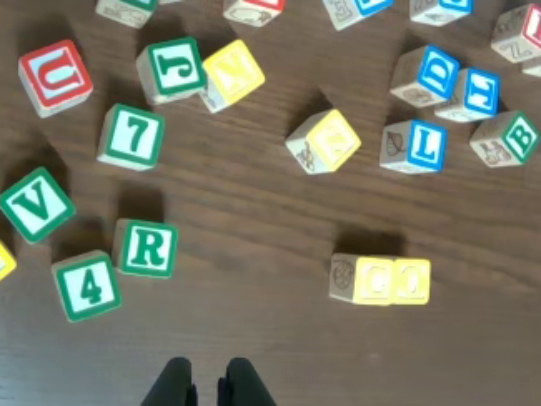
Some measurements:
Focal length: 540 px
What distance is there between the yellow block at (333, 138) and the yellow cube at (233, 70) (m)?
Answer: Around 0.079 m
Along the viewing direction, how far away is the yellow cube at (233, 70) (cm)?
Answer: Around 32.1 cm
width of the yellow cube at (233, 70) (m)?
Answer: Around 0.038 m
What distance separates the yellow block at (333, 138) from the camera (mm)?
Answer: Around 346 mm
